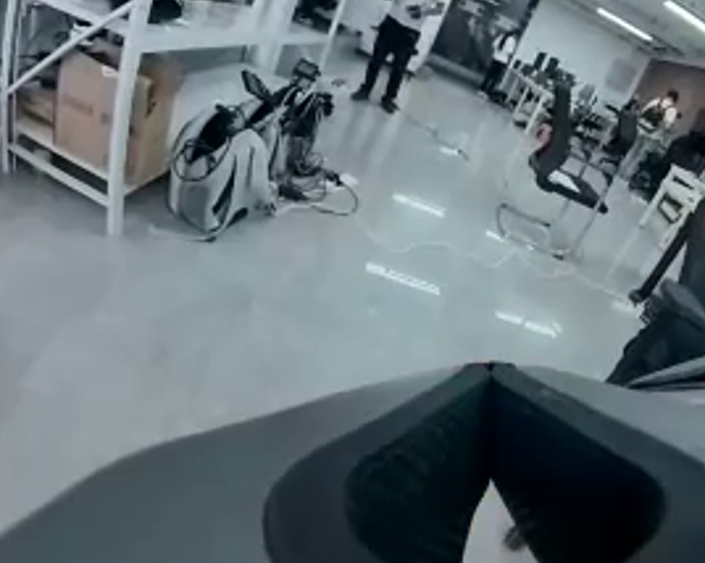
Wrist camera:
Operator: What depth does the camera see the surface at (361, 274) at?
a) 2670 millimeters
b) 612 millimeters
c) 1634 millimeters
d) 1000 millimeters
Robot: c) 1634 millimeters
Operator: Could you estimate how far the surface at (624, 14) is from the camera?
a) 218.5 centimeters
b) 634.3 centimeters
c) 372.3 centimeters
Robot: c) 372.3 centimeters
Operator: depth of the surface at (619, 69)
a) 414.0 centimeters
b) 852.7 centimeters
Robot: a) 414.0 centimeters
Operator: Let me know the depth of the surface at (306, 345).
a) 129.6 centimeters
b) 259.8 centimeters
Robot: a) 129.6 centimeters
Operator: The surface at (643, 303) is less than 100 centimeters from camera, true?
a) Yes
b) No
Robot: b) No
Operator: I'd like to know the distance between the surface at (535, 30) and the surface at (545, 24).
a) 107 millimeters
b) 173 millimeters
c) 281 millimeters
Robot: b) 173 millimeters
